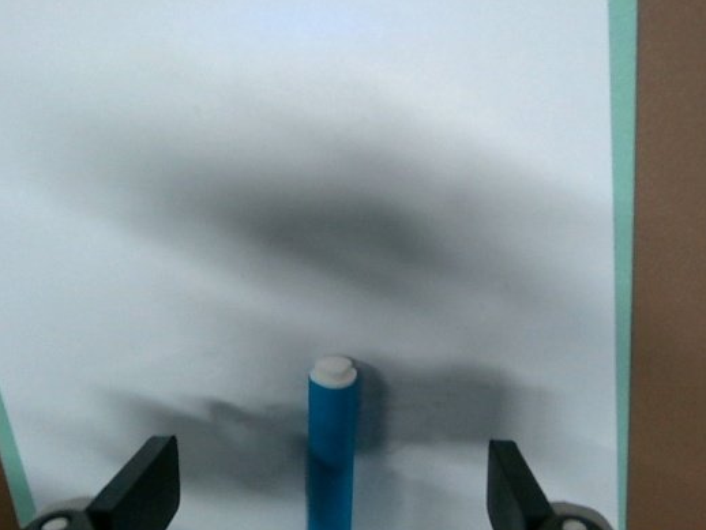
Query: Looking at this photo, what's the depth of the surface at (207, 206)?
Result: 16.6 cm
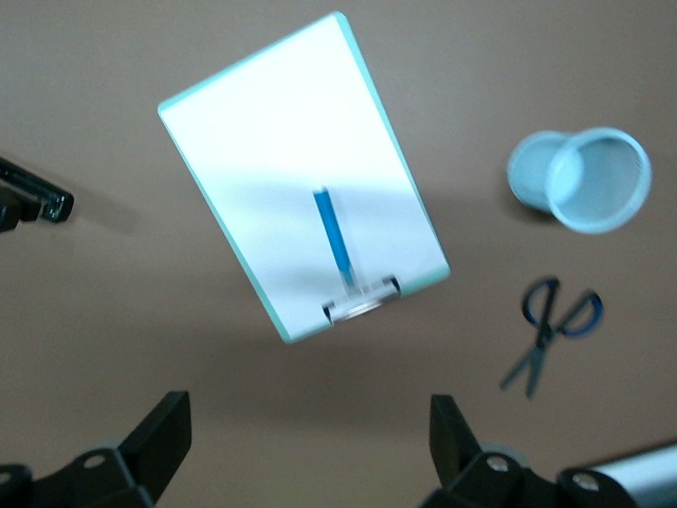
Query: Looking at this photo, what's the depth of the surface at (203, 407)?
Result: 54.0 cm
